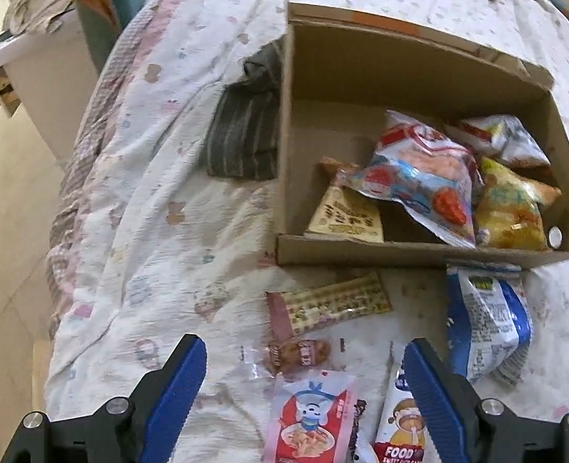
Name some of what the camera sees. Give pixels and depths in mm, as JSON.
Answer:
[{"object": "pink pouch", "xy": [310, 445], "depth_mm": 180}, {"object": "bed", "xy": [177, 215], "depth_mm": 288}, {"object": "rice-cake packet", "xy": [401, 429], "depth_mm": 181}, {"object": "cardboard box", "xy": [433, 252], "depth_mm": 189}]

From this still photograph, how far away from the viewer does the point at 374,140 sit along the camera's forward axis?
0.31 meters

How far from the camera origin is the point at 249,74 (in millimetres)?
323

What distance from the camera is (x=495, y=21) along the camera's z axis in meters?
0.66

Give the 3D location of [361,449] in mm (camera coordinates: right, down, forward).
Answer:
(47, 136, 164)

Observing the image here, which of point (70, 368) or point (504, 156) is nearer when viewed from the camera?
point (70, 368)

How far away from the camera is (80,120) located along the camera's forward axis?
69.2 cm

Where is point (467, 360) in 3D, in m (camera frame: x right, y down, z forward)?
(0.129, 0.090, 0.188)

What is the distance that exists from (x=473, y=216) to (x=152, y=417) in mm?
282

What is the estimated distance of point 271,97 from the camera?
1.023ft

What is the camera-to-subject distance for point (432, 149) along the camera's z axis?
24.2 cm

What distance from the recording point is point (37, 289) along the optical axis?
2.453 ft

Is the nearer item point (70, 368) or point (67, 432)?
point (67, 432)

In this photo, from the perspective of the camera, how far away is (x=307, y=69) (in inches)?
10.83

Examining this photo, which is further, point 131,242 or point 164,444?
point 131,242

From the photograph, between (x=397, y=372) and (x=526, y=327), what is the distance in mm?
108

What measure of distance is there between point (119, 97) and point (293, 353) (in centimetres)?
34.4

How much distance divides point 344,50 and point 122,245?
0.875 ft
